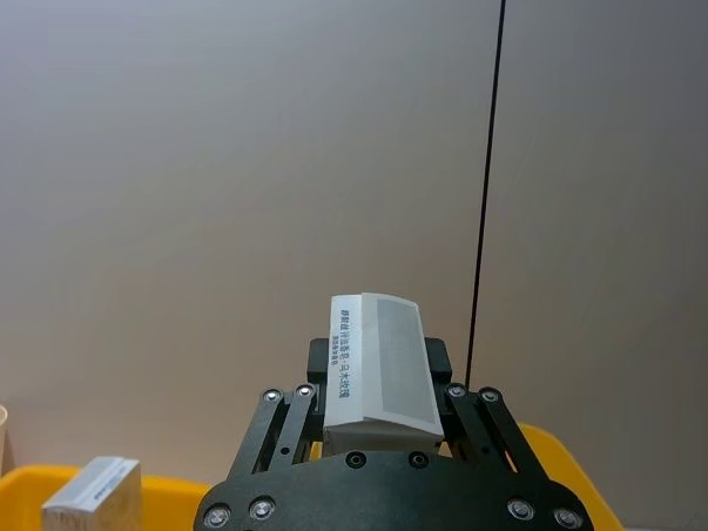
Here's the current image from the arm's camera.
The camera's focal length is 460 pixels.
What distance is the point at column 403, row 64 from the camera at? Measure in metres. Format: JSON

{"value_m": 0.419}

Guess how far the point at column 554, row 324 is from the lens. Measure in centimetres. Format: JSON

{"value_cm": 44.1}

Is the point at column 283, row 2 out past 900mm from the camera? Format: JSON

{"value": false}

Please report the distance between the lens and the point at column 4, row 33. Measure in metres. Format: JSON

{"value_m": 0.420}

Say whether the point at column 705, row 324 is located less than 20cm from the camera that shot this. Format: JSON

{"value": false}

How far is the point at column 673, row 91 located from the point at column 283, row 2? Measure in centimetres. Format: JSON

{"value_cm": 35.9}

